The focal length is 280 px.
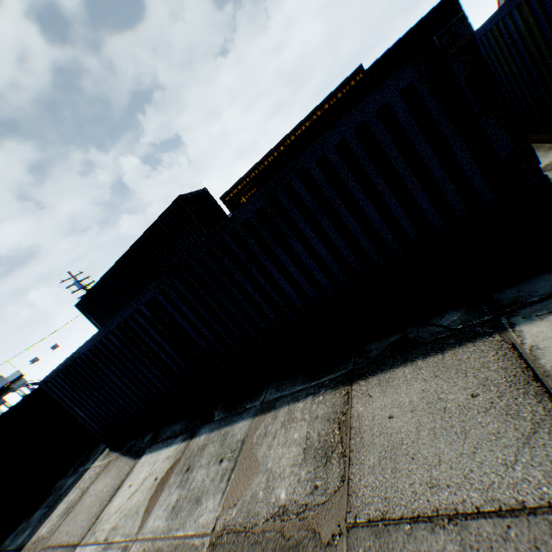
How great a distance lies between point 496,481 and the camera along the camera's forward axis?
2119 mm

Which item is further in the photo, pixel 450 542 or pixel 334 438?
pixel 334 438

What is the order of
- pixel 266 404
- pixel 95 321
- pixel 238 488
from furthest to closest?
pixel 95 321 > pixel 266 404 > pixel 238 488

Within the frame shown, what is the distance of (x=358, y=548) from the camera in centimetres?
235

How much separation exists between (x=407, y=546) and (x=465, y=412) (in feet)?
4.09

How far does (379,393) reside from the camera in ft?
11.7

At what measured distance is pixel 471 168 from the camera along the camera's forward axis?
330 centimetres

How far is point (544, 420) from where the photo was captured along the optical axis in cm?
223

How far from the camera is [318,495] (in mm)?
2963

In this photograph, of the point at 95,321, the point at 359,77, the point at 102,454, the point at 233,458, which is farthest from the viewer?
the point at 95,321

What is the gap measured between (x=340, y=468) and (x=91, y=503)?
6.83 metres

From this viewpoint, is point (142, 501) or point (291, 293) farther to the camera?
point (142, 501)

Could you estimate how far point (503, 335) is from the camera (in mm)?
3090

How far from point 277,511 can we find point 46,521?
8406 mm

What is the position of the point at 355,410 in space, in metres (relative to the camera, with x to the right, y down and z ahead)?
(1.04, 1.75, 3.59)

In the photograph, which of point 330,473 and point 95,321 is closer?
point 330,473

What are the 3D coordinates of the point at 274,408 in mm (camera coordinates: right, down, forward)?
(-23, 2303, 4801)

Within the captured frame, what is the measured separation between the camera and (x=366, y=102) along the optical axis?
10.8 feet

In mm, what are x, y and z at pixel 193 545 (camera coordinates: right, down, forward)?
(-1046, 3424, 3506)

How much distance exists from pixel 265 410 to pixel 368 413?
2.14 metres

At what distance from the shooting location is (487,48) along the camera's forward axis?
21.0 ft

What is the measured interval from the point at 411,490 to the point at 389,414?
32.9 inches

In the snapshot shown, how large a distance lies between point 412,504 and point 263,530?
5.63 ft
